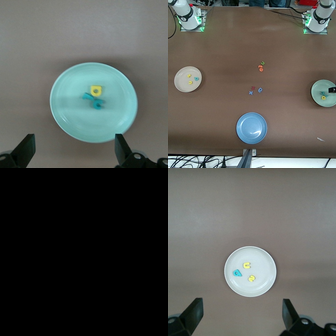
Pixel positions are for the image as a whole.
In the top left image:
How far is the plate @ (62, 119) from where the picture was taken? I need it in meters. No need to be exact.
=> 0.34 m
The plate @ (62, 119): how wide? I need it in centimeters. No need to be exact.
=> 20 cm
